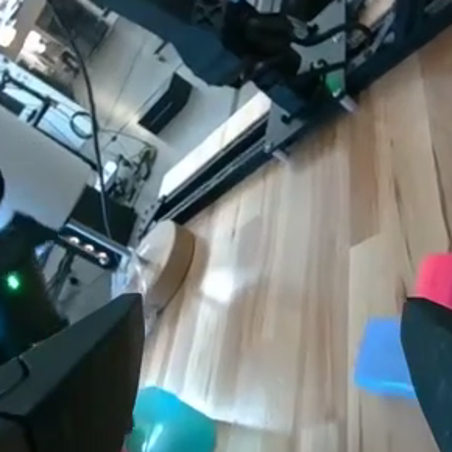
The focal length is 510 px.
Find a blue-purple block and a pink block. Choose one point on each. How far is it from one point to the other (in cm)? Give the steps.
Blue-purple block: pixel (379, 356), depth ≈ 31.3 cm
Pink block: pixel (451, 284), depth ≈ 29.0 cm
Offset in the image plane ≈ 5.8 cm
Depth offset = 31.3 - 29.0 = 2.3 cm
Distance = √(offset in the image plane² + depth offset²) = √(5.8² + 2.3²) = 6.2 cm
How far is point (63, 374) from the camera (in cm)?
7.0
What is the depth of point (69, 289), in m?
3.472
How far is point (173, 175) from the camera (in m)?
0.883
